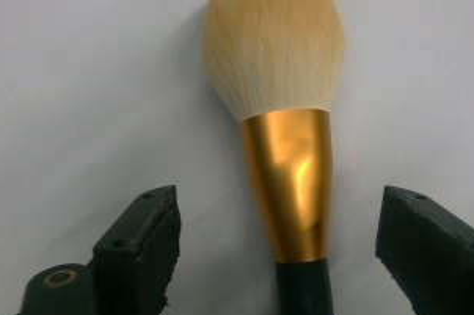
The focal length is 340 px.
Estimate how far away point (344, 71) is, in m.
0.130
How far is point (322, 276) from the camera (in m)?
0.108
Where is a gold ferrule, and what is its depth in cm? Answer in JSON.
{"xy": [284, 135], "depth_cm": 10.4}
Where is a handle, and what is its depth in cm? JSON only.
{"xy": [303, 279], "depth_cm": 10.7}
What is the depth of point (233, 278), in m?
0.124
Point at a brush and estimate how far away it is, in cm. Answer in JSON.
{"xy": [273, 39], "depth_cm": 9.8}
